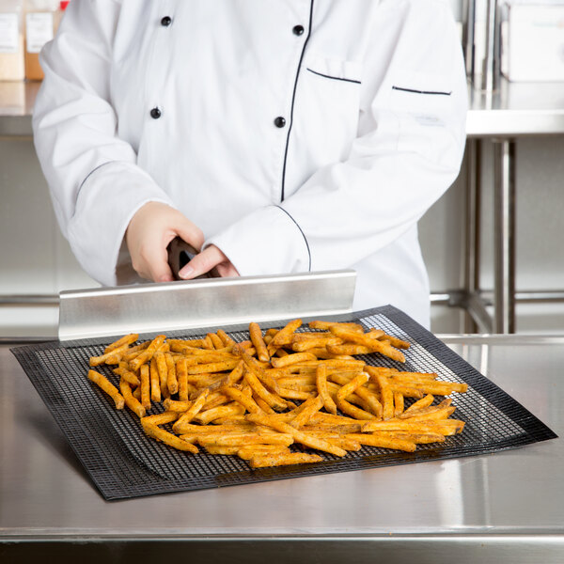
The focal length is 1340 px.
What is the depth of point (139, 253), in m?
1.523
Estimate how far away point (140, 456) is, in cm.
116.5
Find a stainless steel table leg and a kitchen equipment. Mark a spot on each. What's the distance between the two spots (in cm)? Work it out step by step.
Stainless steel table leg: pixel (505, 235), depth ≈ 252.0 cm
Kitchen equipment: pixel (185, 472), depth ≈ 114.5 cm
Difference in the image plane ≈ 56.3 cm
Depth difference = 252.0 − 114.5 = 137.5 cm
Total distance = √(difference in the image plane² + depth difference²) = √(56.3² + 137.5²) = 148.6 cm
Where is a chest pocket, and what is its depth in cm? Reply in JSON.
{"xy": [327, 108], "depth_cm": 163.8}
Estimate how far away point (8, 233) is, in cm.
282.1
